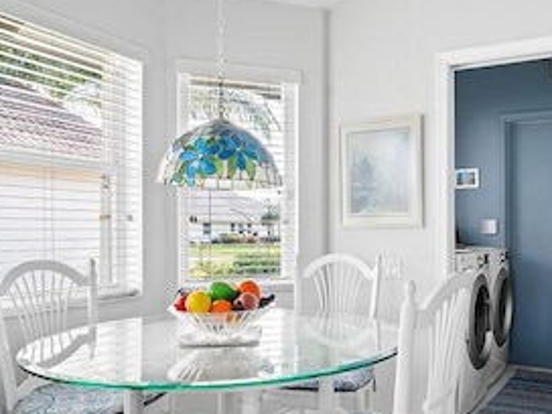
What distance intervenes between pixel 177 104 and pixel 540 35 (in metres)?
1.98

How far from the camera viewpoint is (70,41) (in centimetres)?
303

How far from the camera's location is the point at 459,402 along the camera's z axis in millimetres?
3181

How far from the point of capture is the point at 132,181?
3.33m

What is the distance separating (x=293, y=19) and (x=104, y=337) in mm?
2252

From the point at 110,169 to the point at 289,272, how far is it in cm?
115

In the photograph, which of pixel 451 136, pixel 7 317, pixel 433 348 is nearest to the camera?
pixel 433 348

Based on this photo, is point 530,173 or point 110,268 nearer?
point 110,268

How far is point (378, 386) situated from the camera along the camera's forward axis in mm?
3349

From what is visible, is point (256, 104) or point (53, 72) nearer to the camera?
point (53, 72)

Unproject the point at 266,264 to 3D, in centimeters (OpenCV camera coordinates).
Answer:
(-3, 35, 360)

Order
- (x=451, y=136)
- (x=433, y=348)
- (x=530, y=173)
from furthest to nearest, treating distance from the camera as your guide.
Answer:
(x=530, y=173) → (x=451, y=136) → (x=433, y=348)

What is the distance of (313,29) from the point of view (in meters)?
3.67

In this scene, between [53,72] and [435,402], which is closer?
[435,402]

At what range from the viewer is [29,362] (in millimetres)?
1825

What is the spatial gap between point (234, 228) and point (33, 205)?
3.58 ft

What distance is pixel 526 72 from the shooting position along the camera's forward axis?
4.14 metres

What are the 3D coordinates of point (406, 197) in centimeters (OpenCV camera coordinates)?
(75, -5, 328)

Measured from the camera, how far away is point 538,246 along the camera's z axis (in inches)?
165

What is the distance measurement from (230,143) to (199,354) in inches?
26.5

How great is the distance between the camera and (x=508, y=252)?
4297 millimetres

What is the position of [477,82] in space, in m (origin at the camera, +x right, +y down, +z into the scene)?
(1.55, -0.95, 4.37)

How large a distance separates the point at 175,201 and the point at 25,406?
55.7 inches
